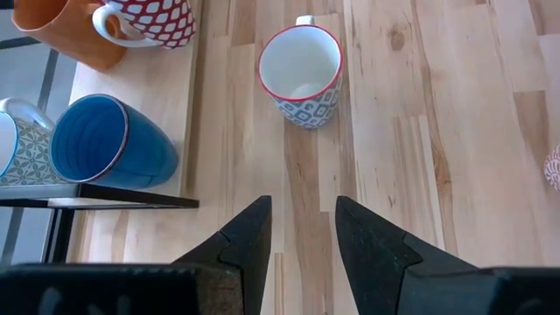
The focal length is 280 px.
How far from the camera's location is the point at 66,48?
354 mm

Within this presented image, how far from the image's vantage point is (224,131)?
0.394m

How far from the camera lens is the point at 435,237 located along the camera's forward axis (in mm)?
305

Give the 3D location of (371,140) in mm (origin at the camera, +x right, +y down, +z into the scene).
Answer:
(109, -24, 346)

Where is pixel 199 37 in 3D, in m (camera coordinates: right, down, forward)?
(-0.130, -0.194, 0.446)

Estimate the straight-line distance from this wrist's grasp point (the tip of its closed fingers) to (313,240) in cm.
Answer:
23.6

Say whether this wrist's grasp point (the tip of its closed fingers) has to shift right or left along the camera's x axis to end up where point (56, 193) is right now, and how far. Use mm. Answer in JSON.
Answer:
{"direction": "left", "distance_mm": 179}

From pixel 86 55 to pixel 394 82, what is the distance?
0.406 meters

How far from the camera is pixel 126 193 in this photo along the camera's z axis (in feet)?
0.819

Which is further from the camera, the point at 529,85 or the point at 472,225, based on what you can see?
the point at 529,85

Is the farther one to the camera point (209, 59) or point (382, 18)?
point (209, 59)

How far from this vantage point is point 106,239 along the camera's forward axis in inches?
15.44

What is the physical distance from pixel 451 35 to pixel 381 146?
0.172 m

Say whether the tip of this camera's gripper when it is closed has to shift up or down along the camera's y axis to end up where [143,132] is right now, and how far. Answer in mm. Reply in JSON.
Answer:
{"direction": "up", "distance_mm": 46}

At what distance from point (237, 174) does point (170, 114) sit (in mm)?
117

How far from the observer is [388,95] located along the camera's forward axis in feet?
1.166

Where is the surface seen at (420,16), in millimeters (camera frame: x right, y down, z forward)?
(184, -191, 373)

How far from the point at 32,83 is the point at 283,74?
2.094 m

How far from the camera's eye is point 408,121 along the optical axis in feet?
1.123

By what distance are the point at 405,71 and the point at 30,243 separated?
1.864m

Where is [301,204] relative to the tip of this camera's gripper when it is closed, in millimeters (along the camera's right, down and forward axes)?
(14, 35, 236)

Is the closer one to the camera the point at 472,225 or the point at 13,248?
the point at 472,225

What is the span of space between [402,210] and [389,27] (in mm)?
243

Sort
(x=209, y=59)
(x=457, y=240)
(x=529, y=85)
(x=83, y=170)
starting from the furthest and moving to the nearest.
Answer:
(x=209, y=59), (x=529, y=85), (x=457, y=240), (x=83, y=170)

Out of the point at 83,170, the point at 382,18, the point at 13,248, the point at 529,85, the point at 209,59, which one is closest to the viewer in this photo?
the point at 83,170

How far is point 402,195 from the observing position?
32.2cm

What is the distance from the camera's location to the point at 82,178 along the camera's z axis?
267mm
